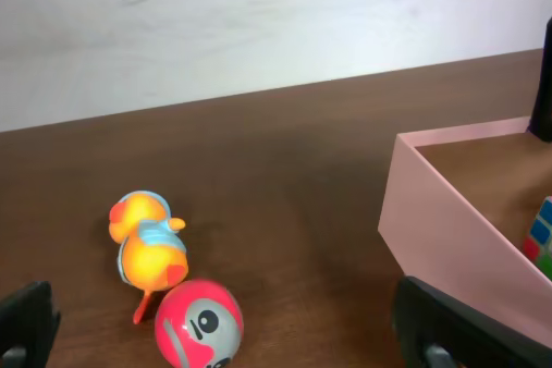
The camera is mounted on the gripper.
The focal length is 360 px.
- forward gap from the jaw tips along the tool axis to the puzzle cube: 119 millimetres.
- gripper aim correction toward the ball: 17 millimetres to the left, 104 millimetres down.
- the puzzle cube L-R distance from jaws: 215 millimetres to the right.
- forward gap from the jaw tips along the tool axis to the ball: 81 millimetres.
